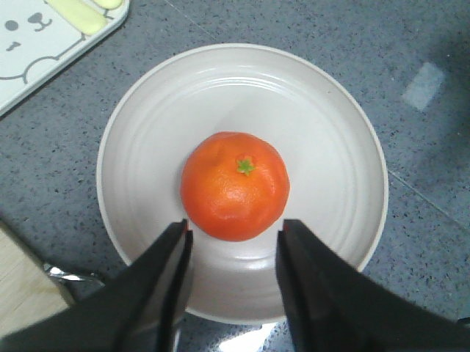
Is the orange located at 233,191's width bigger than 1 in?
Yep.
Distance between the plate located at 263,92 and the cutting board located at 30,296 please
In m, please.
0.209 m.
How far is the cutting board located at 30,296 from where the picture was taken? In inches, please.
8.3 in.
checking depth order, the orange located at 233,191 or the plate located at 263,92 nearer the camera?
The orange.
